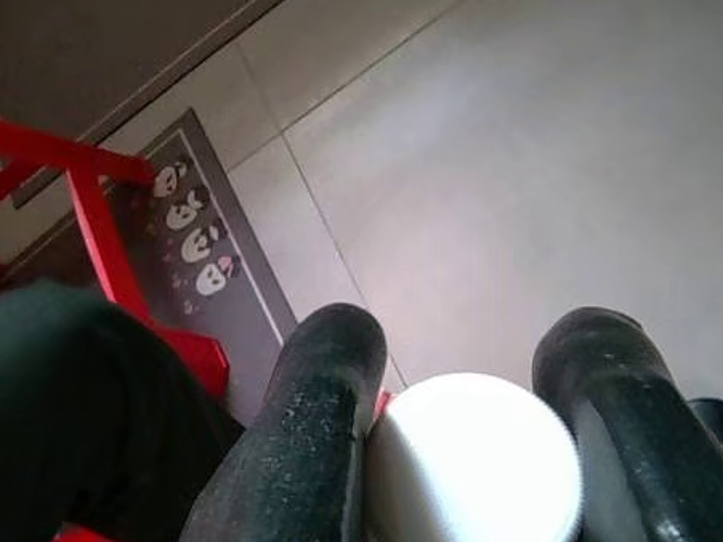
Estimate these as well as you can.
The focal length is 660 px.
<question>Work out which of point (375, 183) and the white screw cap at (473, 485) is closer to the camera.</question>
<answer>I'd say the white screw cap at (473, 485).</answer>
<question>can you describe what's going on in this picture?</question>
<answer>two dark gripper fingers are around a round white object, seen from above a pale tiled floor. on the left there's a red frame over a dark mat with a row of cartoon panda-like faces. something dark and blurry fills the lower left corner.</answer>
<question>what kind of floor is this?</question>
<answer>pale tiles with thin grout lines</answer>
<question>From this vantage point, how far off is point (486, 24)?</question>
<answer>Estimated at 74.1 cm.</answer>
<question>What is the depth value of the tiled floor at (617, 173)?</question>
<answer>The camera is 64.3 cm from the tiled floor at (617, 173).</answer>
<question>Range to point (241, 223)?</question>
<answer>Approximately 87.3 cm.</answer>
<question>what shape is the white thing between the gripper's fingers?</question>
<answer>it looks round, like a disc or the end of a cylinder.</answer>
